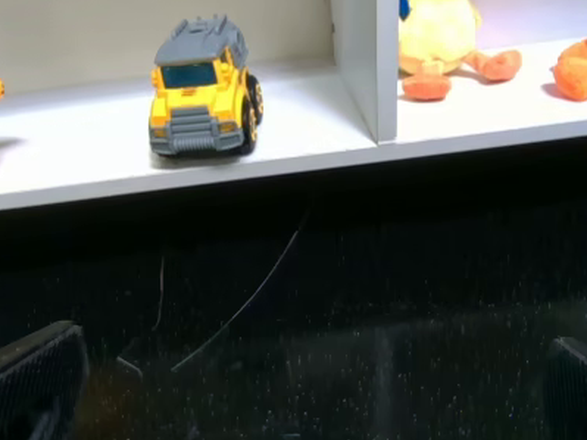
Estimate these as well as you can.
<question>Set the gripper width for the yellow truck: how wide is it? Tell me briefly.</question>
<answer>Just about 2.7 in.</answer>
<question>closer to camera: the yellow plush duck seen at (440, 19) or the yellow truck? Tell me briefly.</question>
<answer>Closer: the yellow truck</answer>
